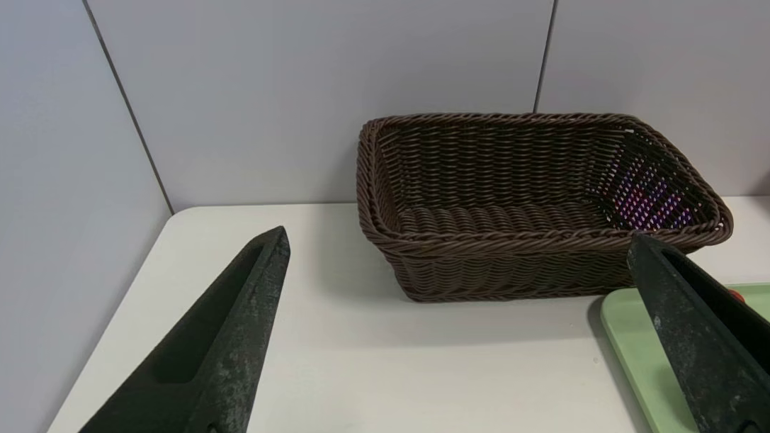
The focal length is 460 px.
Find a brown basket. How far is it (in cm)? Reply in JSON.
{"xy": [535, 205], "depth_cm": 51.7}
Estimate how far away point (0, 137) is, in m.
0.291
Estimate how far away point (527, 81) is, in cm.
45.2
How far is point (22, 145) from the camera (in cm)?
30.7
